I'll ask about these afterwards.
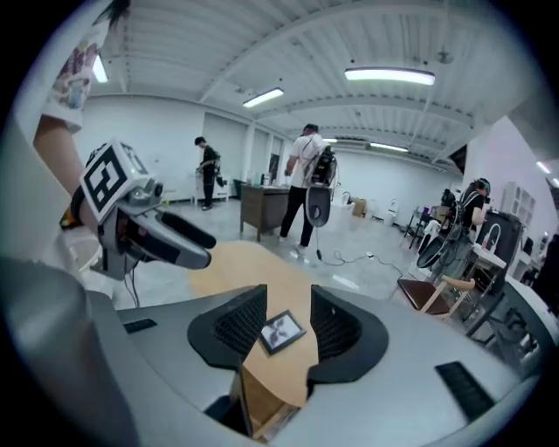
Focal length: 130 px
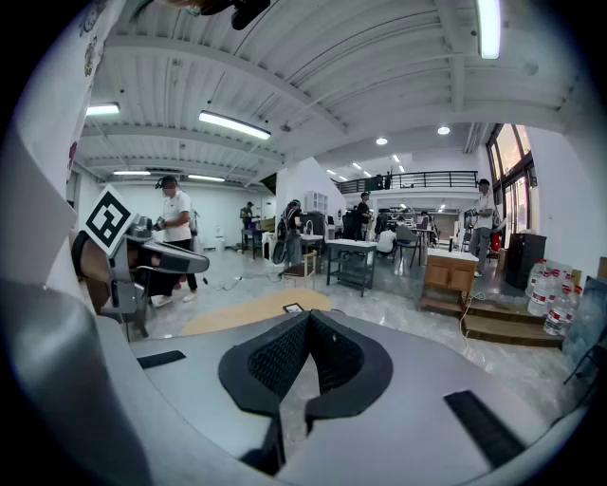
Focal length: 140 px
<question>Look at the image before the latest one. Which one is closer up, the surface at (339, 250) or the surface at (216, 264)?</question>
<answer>The surface at (216, 264).</answer>
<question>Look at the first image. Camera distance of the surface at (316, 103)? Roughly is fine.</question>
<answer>Roughly 2.4 meters.</answer>
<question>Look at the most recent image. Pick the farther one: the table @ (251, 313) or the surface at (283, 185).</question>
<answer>The surface at (283, 185).</answer>
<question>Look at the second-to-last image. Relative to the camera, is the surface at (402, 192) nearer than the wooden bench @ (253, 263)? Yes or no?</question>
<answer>No.</answer>
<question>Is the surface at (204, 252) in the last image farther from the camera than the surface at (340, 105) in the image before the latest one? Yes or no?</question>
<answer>Yes.</answer>
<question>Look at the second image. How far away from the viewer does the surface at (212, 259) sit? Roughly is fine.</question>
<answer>Roughly 3.8 meters.</answer>
